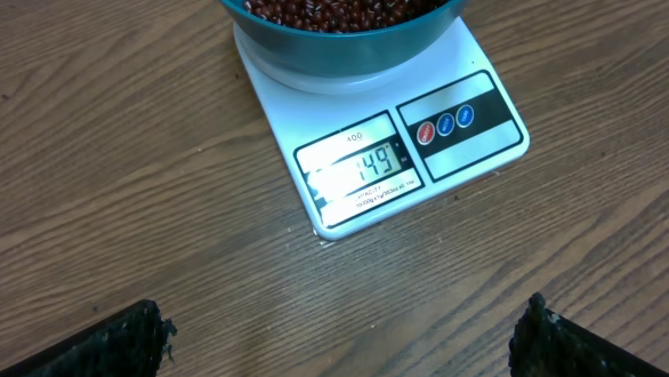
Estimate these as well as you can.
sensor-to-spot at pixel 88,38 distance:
29.8 cm
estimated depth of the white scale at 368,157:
23.5 cm
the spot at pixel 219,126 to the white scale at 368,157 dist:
11.1 cm
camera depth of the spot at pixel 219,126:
26.8 cm
